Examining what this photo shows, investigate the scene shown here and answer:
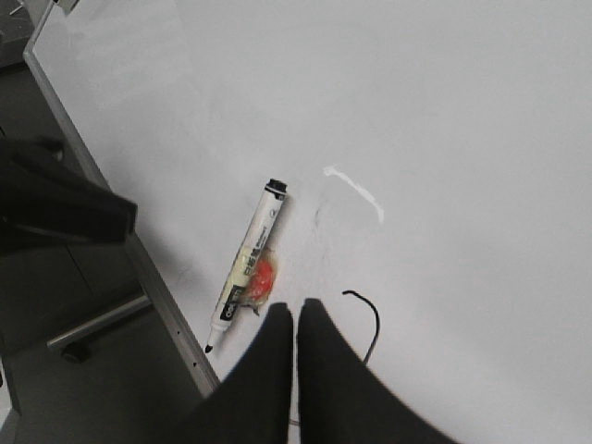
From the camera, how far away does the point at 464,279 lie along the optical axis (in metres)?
0.25

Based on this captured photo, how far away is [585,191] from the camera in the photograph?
0.23 metres

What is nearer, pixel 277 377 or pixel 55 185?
pixel 277 377

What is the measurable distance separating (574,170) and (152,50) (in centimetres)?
43.5

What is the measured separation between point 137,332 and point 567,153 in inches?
45.46

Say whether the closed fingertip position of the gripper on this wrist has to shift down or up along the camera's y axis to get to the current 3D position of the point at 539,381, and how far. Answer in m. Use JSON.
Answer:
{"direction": "down", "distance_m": 0.050}

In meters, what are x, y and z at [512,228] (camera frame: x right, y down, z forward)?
(0.116, 0.009, 0.243)

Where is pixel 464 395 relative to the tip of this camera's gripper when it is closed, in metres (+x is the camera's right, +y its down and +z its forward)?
(0.086, 0.064, 0.123)

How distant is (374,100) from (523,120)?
0.10 meters

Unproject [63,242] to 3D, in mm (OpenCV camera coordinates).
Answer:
(-118, 16, 236)

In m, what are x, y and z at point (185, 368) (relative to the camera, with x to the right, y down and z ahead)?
(-0.086, 0.126, 0.366)

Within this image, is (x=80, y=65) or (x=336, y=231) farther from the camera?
(x=80, y=65)

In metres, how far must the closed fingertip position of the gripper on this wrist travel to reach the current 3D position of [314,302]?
0.19

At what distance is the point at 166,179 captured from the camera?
440mm

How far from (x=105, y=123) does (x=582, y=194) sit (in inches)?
18.91

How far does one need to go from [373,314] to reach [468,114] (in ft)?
0.44

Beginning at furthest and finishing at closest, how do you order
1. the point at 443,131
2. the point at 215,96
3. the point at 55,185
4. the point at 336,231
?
the point at 215,96
the point at 336,231
the point at 443,131
the point at 55,185

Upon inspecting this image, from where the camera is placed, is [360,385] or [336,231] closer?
[360,385]

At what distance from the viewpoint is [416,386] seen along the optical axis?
0.837 feet

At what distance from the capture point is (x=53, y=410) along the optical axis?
1159 mm

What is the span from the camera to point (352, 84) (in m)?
0.33

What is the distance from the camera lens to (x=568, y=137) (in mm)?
237

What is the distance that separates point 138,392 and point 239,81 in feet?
3.12

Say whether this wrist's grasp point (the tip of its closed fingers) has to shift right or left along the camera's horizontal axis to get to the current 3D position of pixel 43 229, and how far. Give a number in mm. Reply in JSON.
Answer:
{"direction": "left", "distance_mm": 127}

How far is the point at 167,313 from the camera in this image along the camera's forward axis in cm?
39.2

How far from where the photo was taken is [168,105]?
18.29 inches

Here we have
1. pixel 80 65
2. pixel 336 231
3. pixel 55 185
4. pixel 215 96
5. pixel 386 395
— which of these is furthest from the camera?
pixel 80 65
